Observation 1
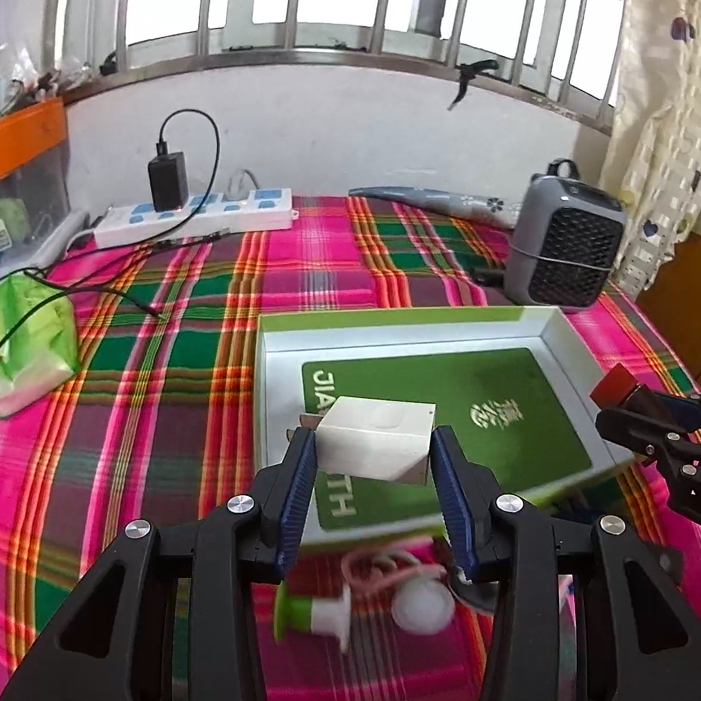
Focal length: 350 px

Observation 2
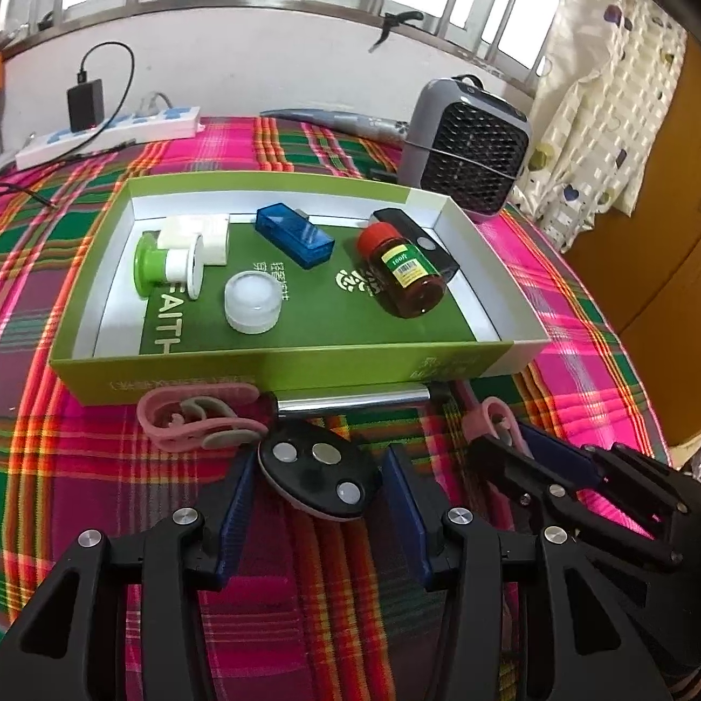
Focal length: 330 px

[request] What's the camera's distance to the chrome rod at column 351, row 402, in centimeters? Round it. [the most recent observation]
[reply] About 14 cm.
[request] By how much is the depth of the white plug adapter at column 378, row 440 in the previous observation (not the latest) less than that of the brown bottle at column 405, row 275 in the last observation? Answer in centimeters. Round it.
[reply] 5 cm.
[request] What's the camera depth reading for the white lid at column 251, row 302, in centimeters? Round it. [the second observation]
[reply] About 15 cm.
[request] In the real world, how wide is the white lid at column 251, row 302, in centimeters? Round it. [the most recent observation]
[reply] About 3 cm.
